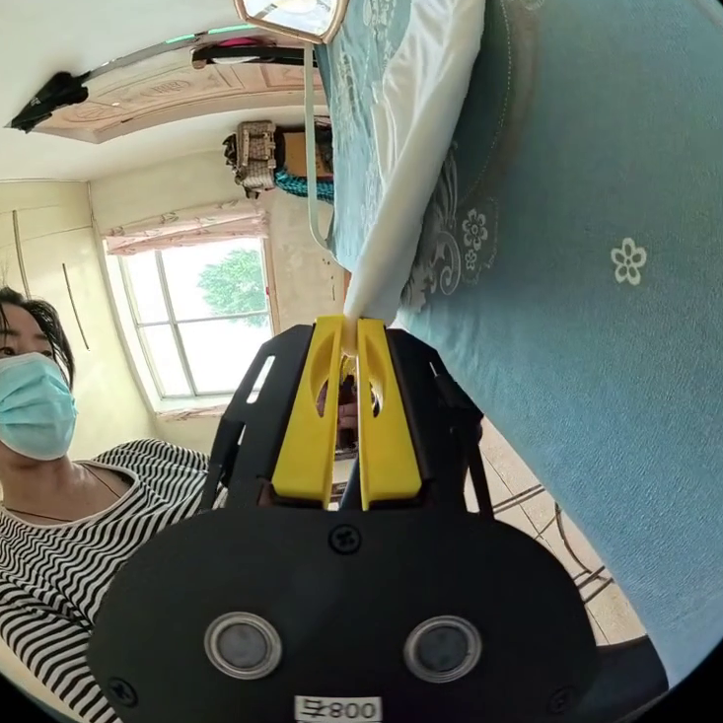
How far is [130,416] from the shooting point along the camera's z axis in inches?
153.07

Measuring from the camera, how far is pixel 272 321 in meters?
4.230

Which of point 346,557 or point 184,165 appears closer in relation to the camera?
point 346,557

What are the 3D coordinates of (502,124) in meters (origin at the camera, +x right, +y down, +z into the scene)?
(0.143, -0.223, 0.186)

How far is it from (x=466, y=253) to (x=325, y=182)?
304.3cm

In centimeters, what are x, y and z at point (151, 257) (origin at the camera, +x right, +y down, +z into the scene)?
(-329.1, -153.7, 335.7)

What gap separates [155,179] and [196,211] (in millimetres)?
836

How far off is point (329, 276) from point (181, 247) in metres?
2.279

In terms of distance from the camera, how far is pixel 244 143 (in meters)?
2.026

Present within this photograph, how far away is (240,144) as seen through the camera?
2043 mm

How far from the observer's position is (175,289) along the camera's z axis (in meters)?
3.721

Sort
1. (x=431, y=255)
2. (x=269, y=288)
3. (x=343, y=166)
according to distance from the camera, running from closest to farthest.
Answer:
(x=431, y=255) < (x=343, y=166) < (x=269, y=288)

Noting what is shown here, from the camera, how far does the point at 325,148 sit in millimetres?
2341

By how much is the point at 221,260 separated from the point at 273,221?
40.42 inches

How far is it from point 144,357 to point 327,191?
14.511 feet

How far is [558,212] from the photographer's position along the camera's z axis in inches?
6.49

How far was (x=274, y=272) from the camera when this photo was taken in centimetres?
380.3

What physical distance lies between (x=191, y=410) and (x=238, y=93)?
4.964m

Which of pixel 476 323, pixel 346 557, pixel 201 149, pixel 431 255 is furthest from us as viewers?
pixel 201 149

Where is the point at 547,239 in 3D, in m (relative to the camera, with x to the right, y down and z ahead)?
(0.154, -0.095, 0.183)

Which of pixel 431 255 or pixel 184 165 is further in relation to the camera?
pixel 184 165

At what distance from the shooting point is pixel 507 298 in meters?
0.239

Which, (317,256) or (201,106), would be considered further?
(317,256)
